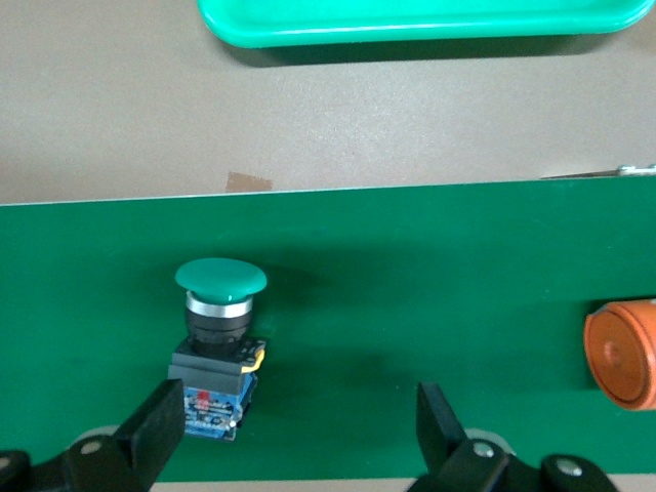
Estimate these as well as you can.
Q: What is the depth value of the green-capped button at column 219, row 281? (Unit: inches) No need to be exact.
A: It's about 7 in away.
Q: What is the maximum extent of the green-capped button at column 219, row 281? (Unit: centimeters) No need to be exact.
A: That's around 4 cm.
